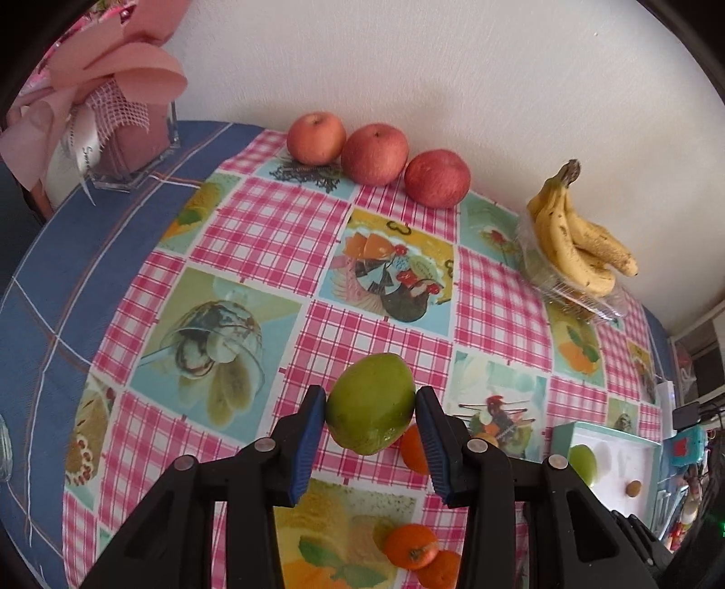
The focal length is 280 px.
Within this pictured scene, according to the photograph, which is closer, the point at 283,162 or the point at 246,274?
the point at 246,274

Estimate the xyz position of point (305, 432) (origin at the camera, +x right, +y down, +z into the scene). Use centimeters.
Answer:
(-1.9, 3.6, 8.1)

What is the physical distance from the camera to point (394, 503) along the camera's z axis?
6.50 inches

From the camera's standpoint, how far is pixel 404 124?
295 mm

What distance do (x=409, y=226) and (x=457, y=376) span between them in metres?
0.16

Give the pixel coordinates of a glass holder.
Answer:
(109, 123)

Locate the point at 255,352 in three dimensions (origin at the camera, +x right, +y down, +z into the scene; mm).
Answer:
(-81, 24, 189)

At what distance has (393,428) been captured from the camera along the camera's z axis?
0.351 feet

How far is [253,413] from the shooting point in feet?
0.56

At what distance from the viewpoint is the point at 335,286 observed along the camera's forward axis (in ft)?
0.73

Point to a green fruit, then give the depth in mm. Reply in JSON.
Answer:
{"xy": [369, 403], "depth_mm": 105}

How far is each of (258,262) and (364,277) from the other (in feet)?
0.30

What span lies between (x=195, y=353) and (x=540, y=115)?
0.45 metres

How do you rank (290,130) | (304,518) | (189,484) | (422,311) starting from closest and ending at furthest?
1. (189,484)
2. (304,518)
3. (422,311)
4. (290,130)

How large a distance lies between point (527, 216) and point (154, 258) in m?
0.40

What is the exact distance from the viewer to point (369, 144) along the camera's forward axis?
252 millimetres

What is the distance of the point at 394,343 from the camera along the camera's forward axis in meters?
0.22

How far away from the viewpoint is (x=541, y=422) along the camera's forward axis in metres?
0.22
